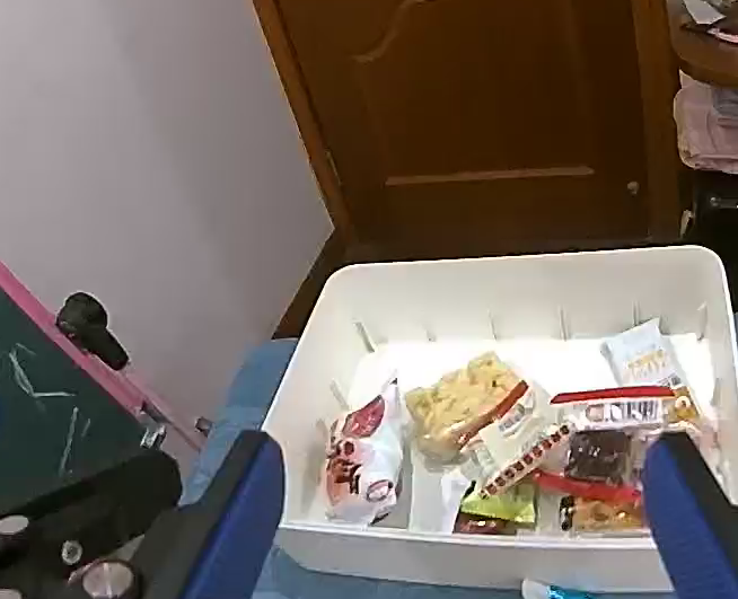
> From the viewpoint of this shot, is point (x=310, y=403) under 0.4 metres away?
nope
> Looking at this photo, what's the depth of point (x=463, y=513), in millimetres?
446 millimetres
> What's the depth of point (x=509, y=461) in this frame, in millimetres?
422 millimetres
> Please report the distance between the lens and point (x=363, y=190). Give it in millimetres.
1828 millimetres
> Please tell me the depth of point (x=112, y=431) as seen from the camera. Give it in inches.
30.8 inches
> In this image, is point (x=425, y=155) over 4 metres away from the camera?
nope
